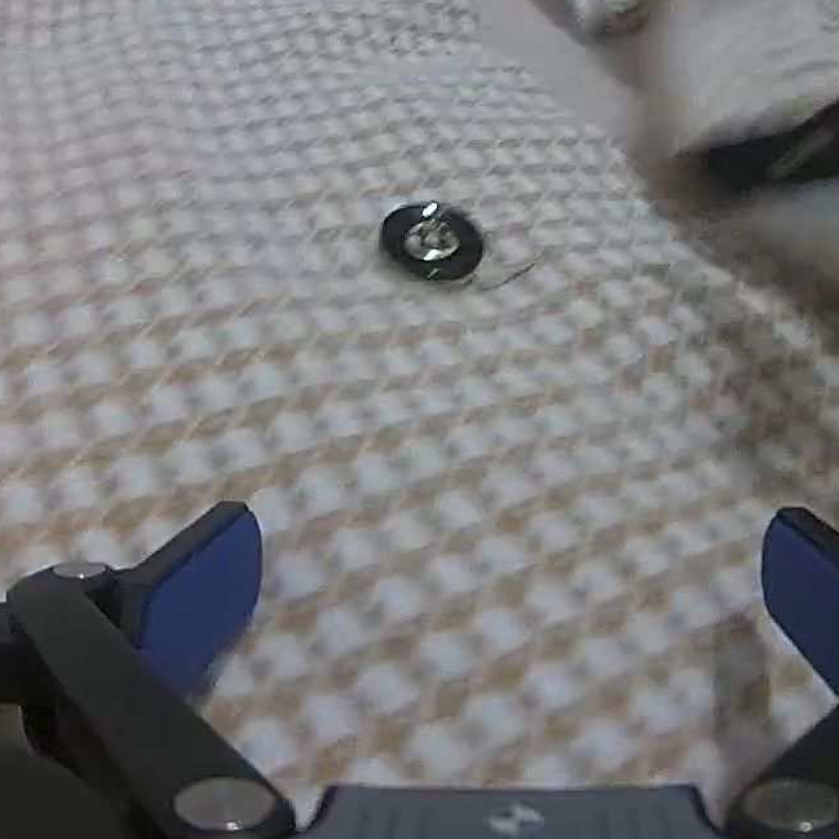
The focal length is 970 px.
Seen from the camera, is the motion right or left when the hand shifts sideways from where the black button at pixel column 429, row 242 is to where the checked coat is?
left
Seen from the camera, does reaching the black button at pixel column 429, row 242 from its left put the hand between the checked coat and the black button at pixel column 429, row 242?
yes
